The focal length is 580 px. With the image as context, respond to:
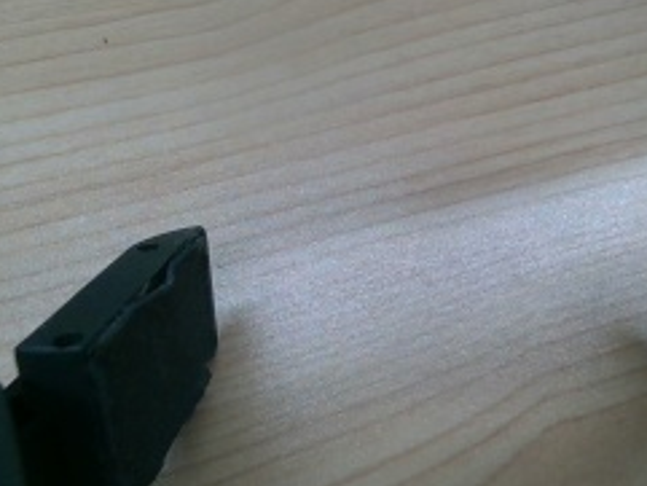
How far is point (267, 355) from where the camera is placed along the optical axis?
0.347 feet

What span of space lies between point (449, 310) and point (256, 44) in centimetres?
7.9

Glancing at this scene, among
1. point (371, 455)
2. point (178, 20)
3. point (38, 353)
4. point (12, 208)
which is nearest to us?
point (38, 353)

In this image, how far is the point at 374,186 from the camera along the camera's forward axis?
0.120 meters

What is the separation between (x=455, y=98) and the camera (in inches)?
5.07

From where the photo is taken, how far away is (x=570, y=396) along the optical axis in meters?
0.097

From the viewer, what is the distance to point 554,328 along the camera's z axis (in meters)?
0.103

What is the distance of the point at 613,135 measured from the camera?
0.121 meters

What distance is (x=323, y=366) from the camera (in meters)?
0.104

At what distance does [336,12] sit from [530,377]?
0.321 ft

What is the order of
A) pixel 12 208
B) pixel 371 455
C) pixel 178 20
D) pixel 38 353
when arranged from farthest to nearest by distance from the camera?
pixel 178 20 > pixel 12 208 > pixel 371 455 > pixel 38 353

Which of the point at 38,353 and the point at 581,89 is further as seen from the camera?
the point at 581,89

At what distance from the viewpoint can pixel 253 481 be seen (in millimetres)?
96

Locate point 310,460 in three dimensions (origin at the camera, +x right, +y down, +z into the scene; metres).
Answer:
(-0.002, 0.036, 0.097)

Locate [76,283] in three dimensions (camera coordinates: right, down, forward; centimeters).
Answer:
(-4.6, 0.8, 11.5)

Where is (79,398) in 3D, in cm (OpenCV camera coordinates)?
(-2.6, 1.6, 6.5)

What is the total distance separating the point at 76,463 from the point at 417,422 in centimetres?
5.3

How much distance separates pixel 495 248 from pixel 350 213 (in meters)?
0.029

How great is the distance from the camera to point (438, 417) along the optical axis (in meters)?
0.098

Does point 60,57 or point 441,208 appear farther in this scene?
point 60,57

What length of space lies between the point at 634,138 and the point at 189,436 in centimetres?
10.7

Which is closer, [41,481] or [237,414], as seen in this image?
[41,481]

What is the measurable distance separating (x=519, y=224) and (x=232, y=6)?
90mm
